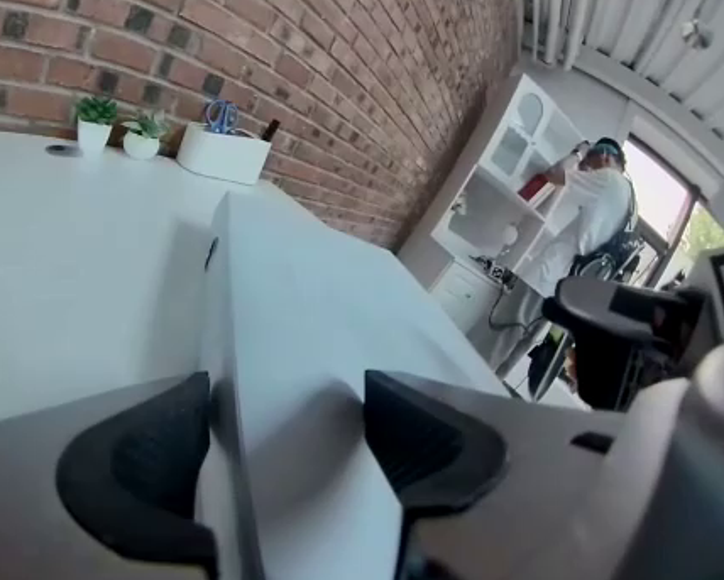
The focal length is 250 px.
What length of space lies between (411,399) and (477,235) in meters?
2.038

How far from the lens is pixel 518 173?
1.488 meters

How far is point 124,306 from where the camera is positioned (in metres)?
0.132

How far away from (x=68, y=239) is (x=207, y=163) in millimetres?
329

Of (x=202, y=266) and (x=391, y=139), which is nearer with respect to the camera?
(x=202, y=266)

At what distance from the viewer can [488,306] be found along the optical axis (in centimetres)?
148.0

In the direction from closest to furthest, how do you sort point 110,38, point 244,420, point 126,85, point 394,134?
point 244,420, point 110,38, point 126,85, point 394,134

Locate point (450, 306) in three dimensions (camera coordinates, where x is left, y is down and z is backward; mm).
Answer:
(-493, 99, -1463)

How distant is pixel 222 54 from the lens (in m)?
0.319

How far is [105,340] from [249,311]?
4.22 inches

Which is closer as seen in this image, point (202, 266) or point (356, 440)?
point (356, 440)

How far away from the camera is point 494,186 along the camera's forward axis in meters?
1.673

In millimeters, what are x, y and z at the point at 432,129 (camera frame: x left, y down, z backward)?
(-427, -858, -1267)

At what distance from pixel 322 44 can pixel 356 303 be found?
694mm

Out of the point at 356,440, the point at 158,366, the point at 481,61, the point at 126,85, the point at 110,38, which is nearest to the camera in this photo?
the point at 356,440

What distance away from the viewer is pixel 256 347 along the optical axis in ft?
0.326

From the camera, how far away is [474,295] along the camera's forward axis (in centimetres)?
143.7

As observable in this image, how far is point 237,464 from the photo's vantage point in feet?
0.221

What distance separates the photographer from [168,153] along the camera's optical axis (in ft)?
1.224

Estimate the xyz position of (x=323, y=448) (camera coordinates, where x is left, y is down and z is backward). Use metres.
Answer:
(0.011, 0.058, -0.088)

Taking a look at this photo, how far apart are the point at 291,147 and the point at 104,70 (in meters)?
0.506

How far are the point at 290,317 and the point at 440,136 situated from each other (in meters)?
1.683
